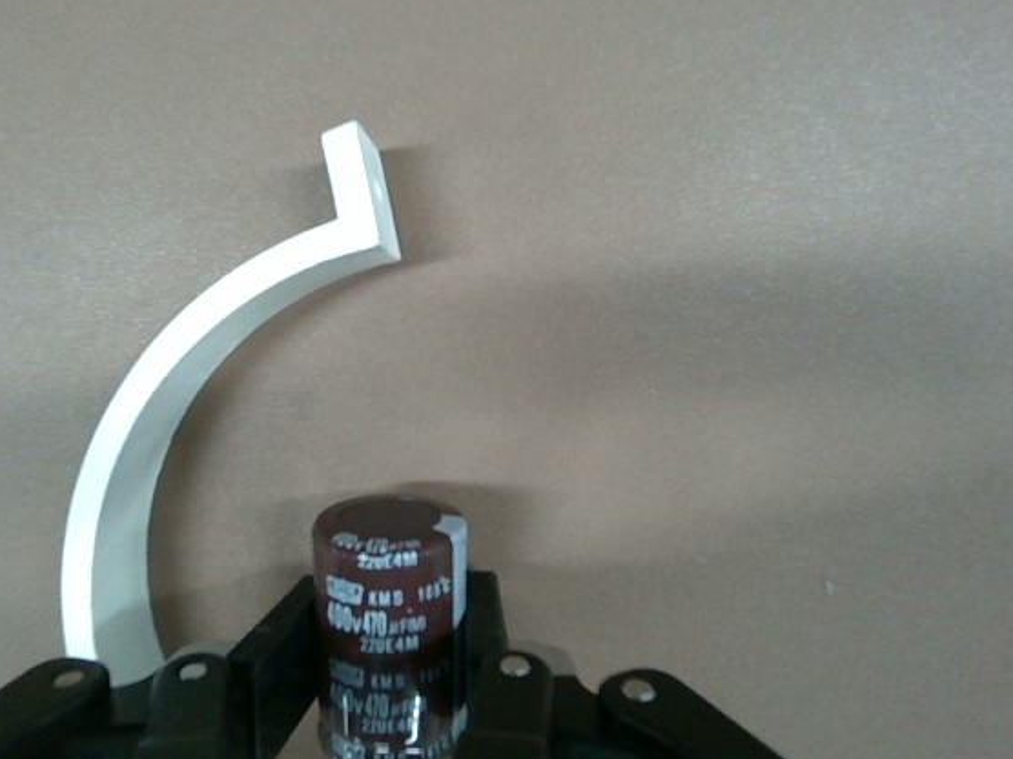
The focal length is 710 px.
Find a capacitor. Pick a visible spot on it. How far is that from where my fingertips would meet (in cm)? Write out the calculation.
Where the fingertips would meet: pixel (391, 636), depth ≈ 16.4 cm
Capacitor: pixel (387, 552), depth ≈ 12.7 cm
Forward = object depth - fingertip depth = 12.7 - 16.4 = -3.7 cm
Right of the fingertips ≈ 0.2 cm
Down from the fingertips ≈ -2.9 cm
Distance = √(forward² + right² + down²) = √((-3.7)² + 0.2² + (-2.9)²) = 4.7 cm
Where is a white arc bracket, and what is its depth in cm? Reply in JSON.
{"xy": [108, 617], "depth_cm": 15.2}
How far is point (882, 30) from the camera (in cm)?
14.9
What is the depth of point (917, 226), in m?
0.15
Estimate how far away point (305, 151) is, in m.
0.16
